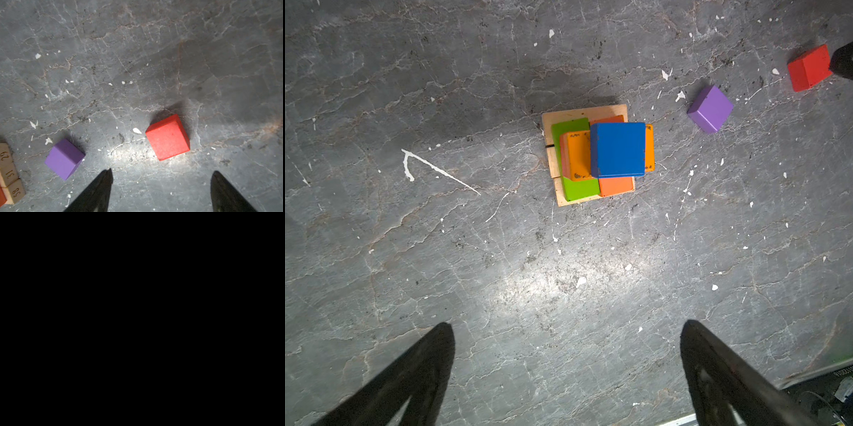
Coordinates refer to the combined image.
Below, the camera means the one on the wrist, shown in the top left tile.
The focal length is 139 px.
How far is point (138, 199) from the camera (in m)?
0.159
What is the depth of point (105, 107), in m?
0.141
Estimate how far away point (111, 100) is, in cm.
13.8
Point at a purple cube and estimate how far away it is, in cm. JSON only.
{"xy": [64, 158], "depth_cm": 14.4}
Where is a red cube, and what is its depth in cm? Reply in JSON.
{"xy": [167, 138], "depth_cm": 11.9}
